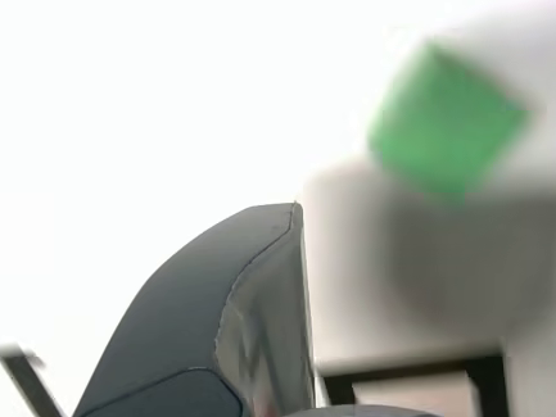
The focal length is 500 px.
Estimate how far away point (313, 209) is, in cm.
23.2
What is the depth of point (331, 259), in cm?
24.2
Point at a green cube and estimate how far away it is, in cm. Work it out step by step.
Pixel: (444, 121)
Edge pixels: (390, 89), (495, 162)
Size in the image = √((495 − 390)² + (162 − 89)²) = 128 px
True size ≈ 4.4 cm
Distance from the camera = focal length × true size / size in the image = 500 × 4.4 / 128 = 17.2 cm
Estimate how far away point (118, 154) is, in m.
0.233
